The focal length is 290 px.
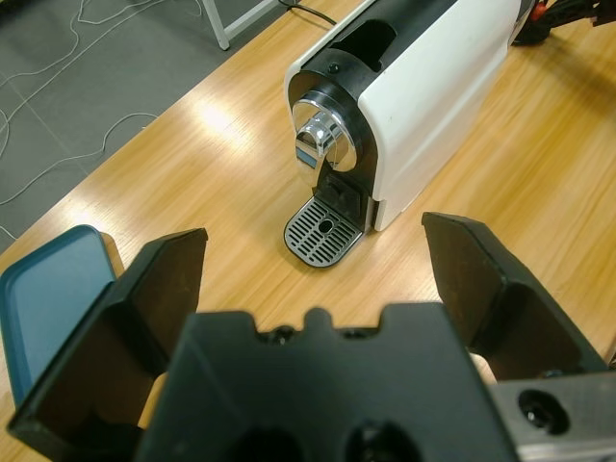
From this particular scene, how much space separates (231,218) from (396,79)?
28.8cm

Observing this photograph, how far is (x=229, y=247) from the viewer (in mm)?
391

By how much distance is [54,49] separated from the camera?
179.3 centimetres

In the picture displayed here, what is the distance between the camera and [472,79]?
24.4cm

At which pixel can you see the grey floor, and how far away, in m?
(56, 54), 1.771 m

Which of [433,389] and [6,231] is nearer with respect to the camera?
[433,389]

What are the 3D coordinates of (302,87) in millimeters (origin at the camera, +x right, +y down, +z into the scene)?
(-9, -119, 209)

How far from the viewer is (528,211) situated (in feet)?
1.19

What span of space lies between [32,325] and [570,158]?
76.5cm

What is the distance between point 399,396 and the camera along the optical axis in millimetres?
45

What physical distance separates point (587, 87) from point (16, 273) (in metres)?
0.90

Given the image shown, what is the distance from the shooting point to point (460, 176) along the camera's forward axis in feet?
1.27

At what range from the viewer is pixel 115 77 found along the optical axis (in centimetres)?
162.6

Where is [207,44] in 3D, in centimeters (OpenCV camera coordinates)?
(-61.8, -118.3, 163.9)

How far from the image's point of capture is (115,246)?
41.2 centimetres

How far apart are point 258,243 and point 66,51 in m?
2.40

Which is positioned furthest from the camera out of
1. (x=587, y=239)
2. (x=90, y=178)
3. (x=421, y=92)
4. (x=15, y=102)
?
(x=15, y=102)

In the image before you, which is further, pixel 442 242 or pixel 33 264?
pixel 33 264
